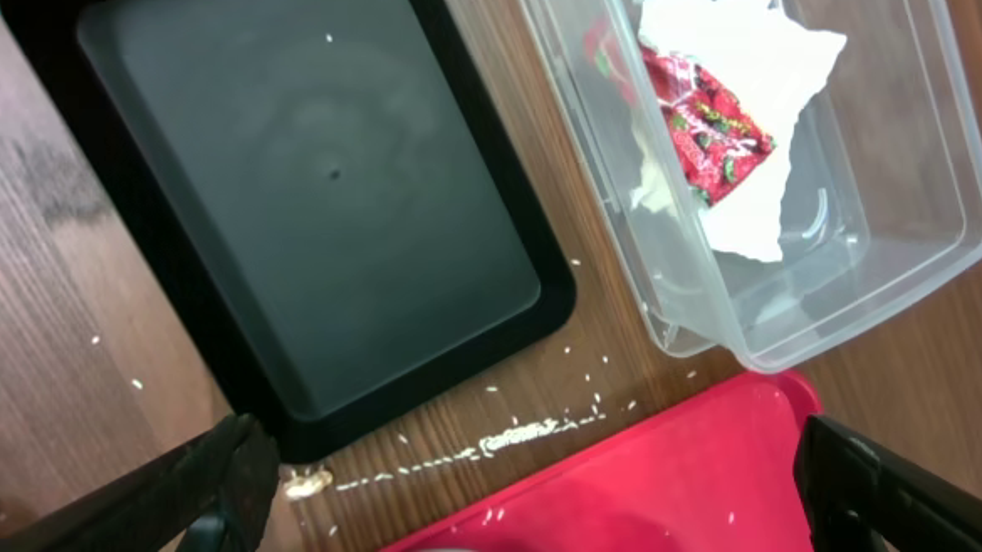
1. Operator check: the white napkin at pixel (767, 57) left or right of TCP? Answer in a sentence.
For alignment with the white napkin at pixel (767, 57), the direction of travel is right.
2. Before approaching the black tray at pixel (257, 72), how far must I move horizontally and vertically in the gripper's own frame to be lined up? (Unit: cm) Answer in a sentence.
The alignment correction needed for the black tray at pixel (257, 72) in the tool frame is 15.3 centimetres left and 2.9 centimetres up.
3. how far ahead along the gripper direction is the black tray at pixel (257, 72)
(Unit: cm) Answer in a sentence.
For the fingertips to be even with the black tray at pixel (257, 72), the arm must advance 24.0 centimetres.
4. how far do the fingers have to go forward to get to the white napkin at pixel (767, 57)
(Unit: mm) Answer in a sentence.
Along the gripper's pointing direction, the white napkin at pixel (767, 57) lies ahead of the fingertips by 286 millimetres.
